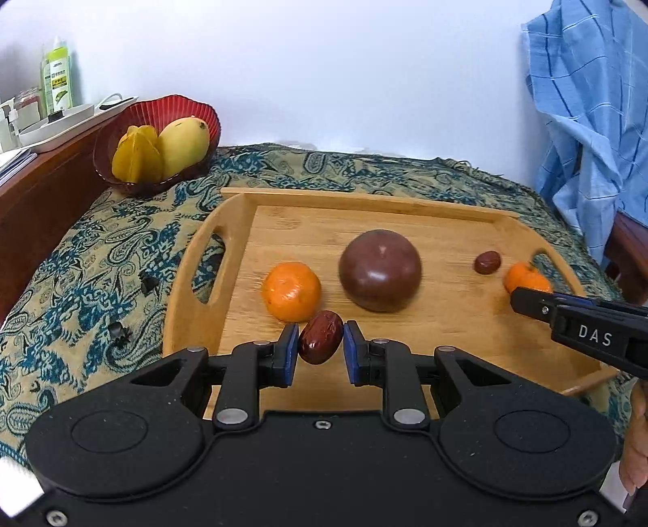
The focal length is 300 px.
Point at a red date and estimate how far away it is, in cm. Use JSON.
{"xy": [320, 339], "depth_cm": 13.4}
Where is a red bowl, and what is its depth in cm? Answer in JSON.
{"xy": [158, 112], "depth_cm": 44.8}
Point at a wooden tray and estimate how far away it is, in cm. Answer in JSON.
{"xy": [462, 308], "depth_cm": 23.6}
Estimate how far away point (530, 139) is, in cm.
59.6
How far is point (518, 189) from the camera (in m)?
0.479
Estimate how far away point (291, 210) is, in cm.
32.9
